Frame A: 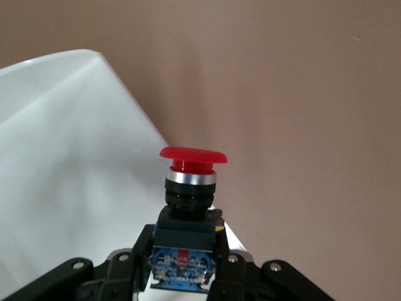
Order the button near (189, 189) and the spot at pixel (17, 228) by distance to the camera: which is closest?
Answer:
the button near (189, 189)
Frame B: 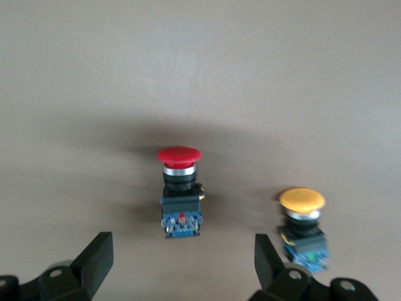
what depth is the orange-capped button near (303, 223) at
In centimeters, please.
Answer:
23cm
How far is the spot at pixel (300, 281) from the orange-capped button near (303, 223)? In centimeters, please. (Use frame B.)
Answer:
14cm
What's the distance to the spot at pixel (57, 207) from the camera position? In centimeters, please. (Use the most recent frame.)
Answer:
23cm
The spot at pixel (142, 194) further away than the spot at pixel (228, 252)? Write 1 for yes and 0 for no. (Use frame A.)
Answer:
1
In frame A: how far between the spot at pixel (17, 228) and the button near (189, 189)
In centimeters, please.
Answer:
21cm
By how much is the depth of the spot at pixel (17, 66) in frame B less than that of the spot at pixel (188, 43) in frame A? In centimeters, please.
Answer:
19cm
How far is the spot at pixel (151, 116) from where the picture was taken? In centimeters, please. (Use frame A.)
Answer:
39cm
